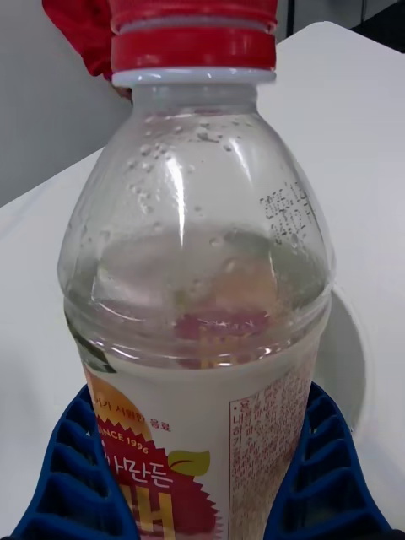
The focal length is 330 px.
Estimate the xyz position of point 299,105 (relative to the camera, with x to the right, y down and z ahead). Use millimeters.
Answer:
(213, -352, 694)

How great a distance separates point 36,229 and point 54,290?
0.525 feet

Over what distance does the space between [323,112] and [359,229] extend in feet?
0.97

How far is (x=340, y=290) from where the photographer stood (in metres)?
0.27

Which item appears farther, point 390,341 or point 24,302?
point 24,302

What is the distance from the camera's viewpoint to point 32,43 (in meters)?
1.03

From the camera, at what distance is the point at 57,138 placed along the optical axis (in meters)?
1.28

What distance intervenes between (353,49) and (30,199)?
80.4 cm

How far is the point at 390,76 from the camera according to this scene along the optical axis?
69.1cm

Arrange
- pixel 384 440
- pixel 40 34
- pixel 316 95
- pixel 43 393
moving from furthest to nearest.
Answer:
1. pixel 40 34
2. pixel 316 95
3. pixel 43 393
4. pixel 384 440

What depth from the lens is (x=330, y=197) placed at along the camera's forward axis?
22.50 inches

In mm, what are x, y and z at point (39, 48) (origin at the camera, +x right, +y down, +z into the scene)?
(-512, -719, 1050)

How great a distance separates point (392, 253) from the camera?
0.50 metres

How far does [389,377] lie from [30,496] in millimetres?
494

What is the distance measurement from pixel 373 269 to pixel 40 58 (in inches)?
46.88

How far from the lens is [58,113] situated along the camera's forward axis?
1.22 metres

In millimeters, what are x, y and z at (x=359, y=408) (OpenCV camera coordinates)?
(108, 91, 220)

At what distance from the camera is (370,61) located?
0.73 meters

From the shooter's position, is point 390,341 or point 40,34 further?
point 40,34

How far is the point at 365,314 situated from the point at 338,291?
0.793 feet

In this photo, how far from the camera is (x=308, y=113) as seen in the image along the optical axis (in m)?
0.68

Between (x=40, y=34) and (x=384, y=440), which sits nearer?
(x=384, y=440)

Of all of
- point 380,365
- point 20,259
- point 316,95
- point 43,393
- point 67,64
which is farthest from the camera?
point 67,64
